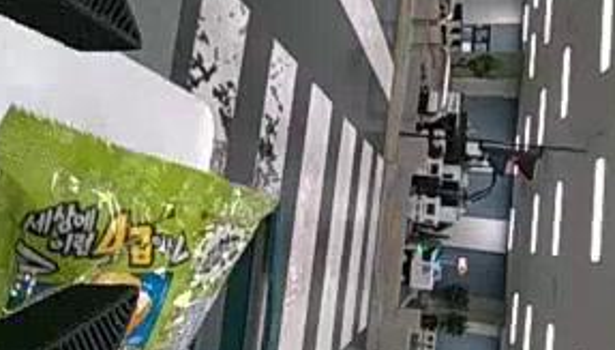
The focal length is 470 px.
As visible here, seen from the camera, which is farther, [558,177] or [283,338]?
[558,177]

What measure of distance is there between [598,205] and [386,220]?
2.705m

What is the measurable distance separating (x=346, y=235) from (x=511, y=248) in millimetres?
10424

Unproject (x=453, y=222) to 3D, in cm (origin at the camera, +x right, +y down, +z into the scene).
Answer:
(307.1, 99.5, 981.4)

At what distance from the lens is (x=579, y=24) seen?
7545 mm

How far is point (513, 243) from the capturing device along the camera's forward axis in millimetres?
13263

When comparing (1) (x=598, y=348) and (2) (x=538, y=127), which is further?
(2) (x=538, y=127)

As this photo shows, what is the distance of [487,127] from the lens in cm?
1383.3

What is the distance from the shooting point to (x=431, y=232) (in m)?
10.454

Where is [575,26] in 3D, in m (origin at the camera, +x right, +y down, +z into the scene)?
(4.592, -2.539, 7.877)

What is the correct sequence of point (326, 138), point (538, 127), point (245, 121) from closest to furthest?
point (245, 121) < point (326, 138) < point (538, 127)

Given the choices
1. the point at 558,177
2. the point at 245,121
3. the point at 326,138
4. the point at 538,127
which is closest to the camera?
the point at 245,121

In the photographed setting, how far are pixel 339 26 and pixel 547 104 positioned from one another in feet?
24.239

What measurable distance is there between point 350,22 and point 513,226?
36.896 feet

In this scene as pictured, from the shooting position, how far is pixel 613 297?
4.954m

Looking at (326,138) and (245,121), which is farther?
(326,138)

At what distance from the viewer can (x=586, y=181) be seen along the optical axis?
6.382 meters

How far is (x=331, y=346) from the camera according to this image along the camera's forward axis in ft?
14.528

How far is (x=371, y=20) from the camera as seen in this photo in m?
4.861

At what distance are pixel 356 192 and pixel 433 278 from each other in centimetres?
509.6

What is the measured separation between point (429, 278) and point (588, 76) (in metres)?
4.497

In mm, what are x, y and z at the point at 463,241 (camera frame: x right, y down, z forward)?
(4683, 1992, 13941)

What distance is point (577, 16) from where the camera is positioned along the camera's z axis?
7.715 meters
